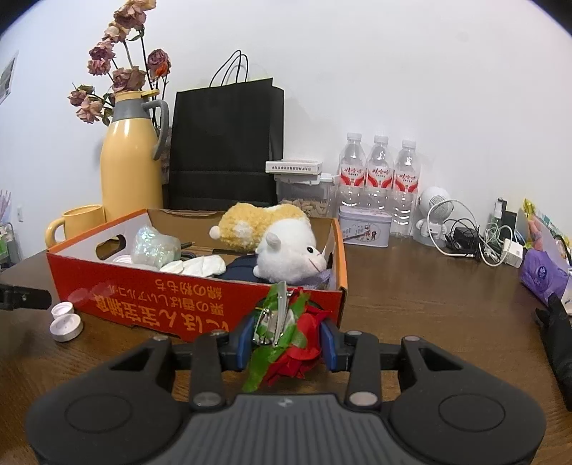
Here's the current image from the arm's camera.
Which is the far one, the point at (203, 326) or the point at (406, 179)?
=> The point at (406, 179).
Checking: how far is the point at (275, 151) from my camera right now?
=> Roughly 21.0 in.
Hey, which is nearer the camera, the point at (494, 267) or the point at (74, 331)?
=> The point at (74, 331).
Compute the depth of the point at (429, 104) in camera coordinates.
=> Roughly 19.1 in.
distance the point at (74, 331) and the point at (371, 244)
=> Roughly 19.5 in.
